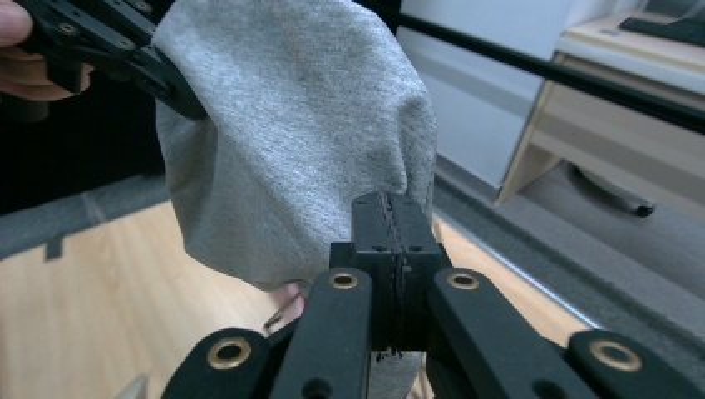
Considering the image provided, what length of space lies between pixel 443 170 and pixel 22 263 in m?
1.569

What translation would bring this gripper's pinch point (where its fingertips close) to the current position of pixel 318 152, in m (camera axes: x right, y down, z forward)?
(-0.021, -0.024, 0.022)

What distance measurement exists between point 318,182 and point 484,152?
1556 mm

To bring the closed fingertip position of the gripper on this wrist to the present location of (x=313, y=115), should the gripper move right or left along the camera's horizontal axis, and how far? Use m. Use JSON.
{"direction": "left", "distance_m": 0.024}

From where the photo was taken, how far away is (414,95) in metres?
0.124

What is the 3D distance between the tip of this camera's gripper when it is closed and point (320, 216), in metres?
0.025

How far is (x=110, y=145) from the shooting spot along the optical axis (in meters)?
1.416

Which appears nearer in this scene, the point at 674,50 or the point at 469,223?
the point at 674,50

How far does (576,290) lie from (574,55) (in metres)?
0.794

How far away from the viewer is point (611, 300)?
1.238 m

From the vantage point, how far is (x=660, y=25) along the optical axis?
3.967ft

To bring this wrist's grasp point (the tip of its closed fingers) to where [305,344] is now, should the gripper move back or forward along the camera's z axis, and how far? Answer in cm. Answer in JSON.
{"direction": "back", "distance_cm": 5.9}

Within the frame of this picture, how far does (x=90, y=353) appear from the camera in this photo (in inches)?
16.27

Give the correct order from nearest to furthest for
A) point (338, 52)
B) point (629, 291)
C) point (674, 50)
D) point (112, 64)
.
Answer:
1. point (338, 52)
2. point (112, 64)
3. point (674, 50)
4. point (629, 291)

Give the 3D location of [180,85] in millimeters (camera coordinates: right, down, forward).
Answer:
(-92, -61, 192)

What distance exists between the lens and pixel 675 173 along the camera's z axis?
3.613 feet

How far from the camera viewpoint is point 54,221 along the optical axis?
4.491 feet

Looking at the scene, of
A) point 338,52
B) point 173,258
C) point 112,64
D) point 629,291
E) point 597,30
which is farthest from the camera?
point 629,291

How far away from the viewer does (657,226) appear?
1539 millimetres

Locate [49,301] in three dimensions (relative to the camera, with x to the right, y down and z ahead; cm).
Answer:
(-38.8, 13.2, 46.0)

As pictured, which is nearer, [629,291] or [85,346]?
[85,346]

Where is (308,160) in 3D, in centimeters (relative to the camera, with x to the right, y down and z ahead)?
(-1.6, -1.4, 13.5)

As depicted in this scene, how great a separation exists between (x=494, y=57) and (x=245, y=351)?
46.25 inches

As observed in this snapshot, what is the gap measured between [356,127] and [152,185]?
1.681 metres

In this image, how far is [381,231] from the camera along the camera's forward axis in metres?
0.089

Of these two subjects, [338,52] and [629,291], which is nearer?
[338,52]

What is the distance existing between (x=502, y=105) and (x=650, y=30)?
1.591 feet
